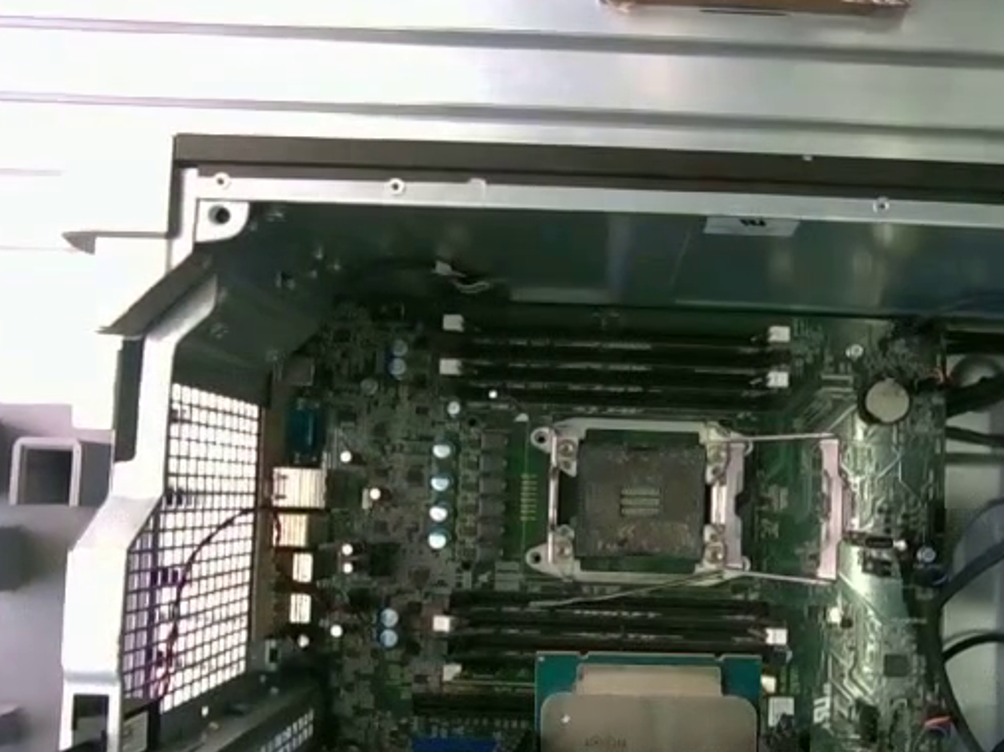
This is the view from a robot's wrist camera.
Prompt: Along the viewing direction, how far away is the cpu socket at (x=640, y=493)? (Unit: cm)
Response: 36.4 cm

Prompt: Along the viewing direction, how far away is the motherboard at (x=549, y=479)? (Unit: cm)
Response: 36.3 cm

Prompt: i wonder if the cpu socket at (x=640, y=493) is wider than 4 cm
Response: yep

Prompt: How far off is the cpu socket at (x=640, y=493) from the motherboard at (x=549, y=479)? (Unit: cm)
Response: 4.3 cm

